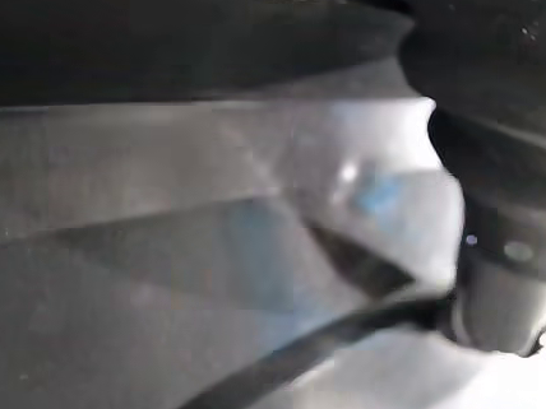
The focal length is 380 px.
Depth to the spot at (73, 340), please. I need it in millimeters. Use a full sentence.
Relative to the camera, the spot at (73, 340) sits at a depth of 115 millimeters.
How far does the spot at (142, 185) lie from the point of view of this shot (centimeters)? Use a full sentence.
The camera sees the spot at (142, 185) at a depth of 12.2 centimeters.
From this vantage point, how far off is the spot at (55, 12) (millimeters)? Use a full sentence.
From where the picture was taken, the spot at (55, 12) is about 69 millimeters away.
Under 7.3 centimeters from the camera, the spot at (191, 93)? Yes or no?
no
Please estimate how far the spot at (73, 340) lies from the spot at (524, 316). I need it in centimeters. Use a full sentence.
The distance from the spot at (73, 340) to the spot at (524, 316) is 12.3 centimeters.
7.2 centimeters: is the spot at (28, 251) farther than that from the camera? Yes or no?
yes
